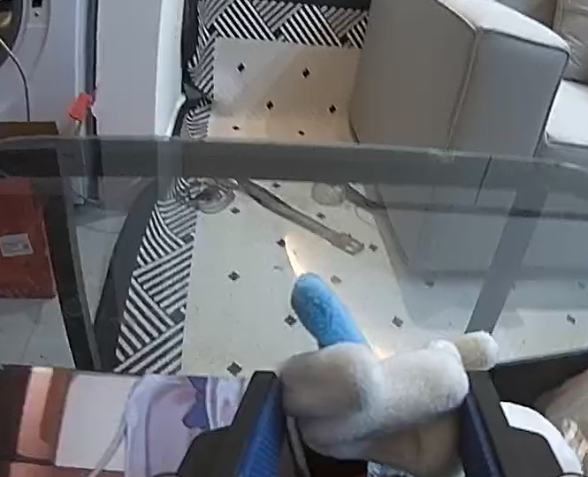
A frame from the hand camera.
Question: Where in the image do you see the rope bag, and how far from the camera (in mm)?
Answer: I can't tell, because I don't see any rope bag.

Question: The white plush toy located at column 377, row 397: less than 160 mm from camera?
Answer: yes

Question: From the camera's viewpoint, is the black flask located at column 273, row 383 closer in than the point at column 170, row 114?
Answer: I don't see a black flask.

